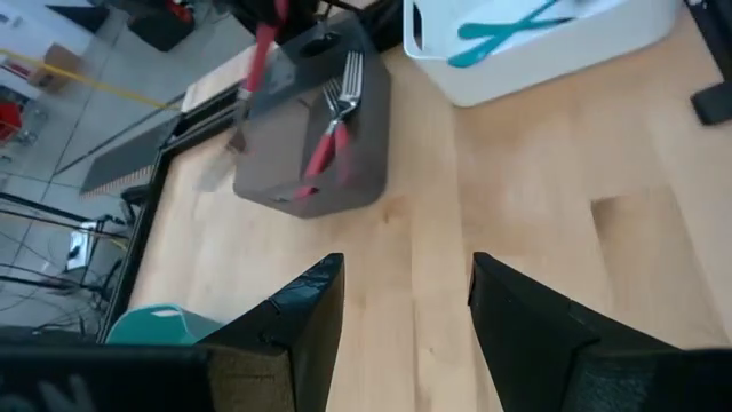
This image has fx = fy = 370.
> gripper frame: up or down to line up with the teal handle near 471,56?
up
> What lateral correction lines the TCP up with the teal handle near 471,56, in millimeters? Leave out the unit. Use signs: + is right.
69
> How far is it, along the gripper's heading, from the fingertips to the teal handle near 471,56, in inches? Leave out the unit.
8.4
